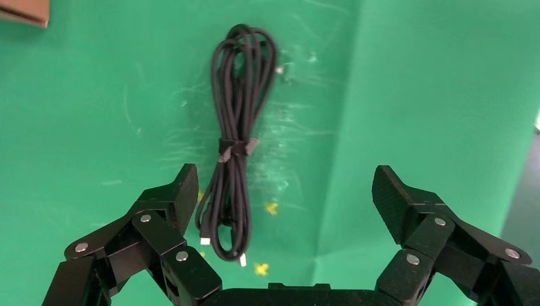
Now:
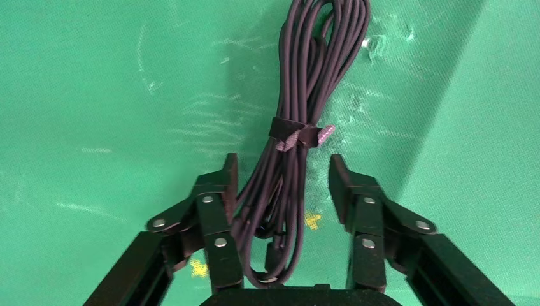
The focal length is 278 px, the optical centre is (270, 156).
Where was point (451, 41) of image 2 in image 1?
[343, 56]
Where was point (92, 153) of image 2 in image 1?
[109, 184]
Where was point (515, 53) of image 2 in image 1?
[394, 56]
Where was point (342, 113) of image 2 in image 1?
[275, 124]
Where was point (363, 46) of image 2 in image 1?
[279, 73]
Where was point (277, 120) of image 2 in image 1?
[220, 140]
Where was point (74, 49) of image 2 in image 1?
[83, 116]
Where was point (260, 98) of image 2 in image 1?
[214, 125]
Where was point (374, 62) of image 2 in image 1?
[290, 83]
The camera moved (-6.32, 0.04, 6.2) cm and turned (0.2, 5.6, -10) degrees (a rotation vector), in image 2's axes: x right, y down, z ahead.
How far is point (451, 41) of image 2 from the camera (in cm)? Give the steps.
Same point in image 1: (343, 56)
Lens distortion: small
With the camera's turn undone = (343, 56) rotated by (-0.2, -5.6, 10) degrees = (330, 71)
Disparity in x = 330 - 451 = -121 px
Pixels from centre = 330 - 270 = 60 px
Depth = (focal length · move right - pixels from centre · move ahead) / disparity = (278 · (-6.32) - 60 · 6.2) / (-121) = (-1756.96 - 372) / (-121) = -2128.96 / (-121) = 17.6 cm
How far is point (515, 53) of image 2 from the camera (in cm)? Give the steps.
Same point in image 1: (394, 56)
Lens distortion: small
With the camera's turn undone = (394, 56) rotated by (-0.2, -5.6, 10) degrees = (377, 81)
Disparity in x = 377 - 515 = -138 px
Pixels from centre = 377 - 270 = 107 px
Depth = (focal length · move right - pixels from centre · move ahead) / disparity = (278 · (-6.32) - 107 · 6.2) / (-138) = (-1756.96 - 663.4) / (-138) = -2420.36 / (-138) = 17.5 cm
